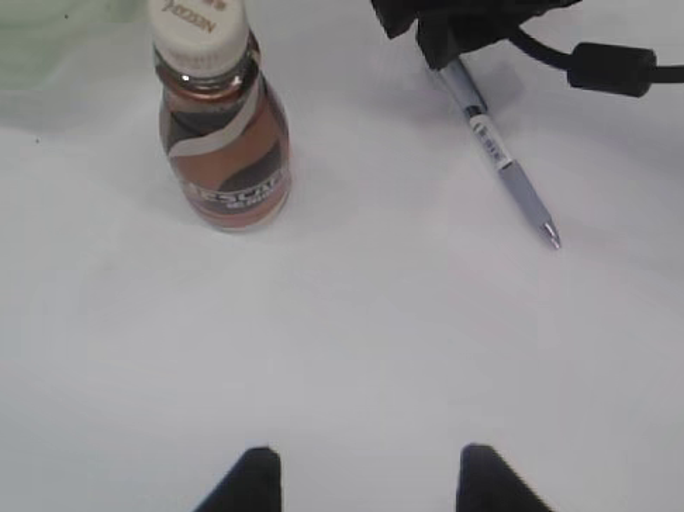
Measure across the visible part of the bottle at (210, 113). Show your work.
True size ~ 5.2 cm
Edges: (160, 118), (281, 106)
Size in pixels = sqrt((281 - 160)**2 + (118 - 106)**2) = 122 px
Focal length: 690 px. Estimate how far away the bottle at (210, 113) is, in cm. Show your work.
Distance from the camera = focal length * true size / size in pixels = 690 * 5.2 / 122 = 29.4 cm
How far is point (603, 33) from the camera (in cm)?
42.3
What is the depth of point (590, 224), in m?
0.402
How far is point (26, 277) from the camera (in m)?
0.369
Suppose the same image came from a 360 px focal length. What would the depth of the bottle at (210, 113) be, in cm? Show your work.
Distance from the camera = focal length * true size / size in pixels = 360 * 5.2 / 122 = 15.3 cm
